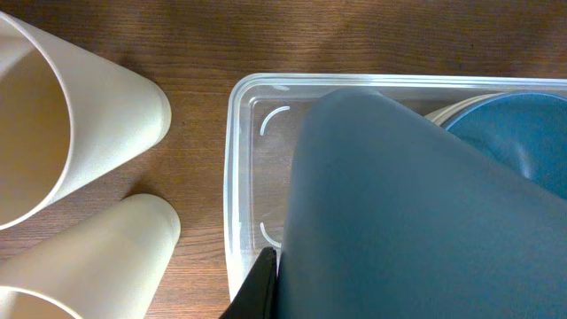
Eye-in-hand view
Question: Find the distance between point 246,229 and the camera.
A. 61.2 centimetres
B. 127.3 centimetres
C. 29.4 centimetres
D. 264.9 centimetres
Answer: C. 29.4 centimetres

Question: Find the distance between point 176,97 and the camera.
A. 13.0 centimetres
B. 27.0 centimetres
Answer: B. 27.0 centimetres

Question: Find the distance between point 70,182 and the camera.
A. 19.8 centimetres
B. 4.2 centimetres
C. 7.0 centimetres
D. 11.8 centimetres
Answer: D. 11.8 centimetres

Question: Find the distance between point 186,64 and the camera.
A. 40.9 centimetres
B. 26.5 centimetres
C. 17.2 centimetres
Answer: B. 26.5 centimetres

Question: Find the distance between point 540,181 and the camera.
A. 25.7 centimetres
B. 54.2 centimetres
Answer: A. 25.7 centimetres

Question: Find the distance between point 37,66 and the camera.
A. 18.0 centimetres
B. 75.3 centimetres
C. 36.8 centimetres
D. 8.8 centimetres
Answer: A. 18.0 centimetres

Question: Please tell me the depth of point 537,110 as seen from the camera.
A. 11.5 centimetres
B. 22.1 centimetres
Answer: B. 22.1 centimetres

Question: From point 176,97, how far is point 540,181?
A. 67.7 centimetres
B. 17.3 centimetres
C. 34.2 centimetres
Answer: C. 34.2 centimetres

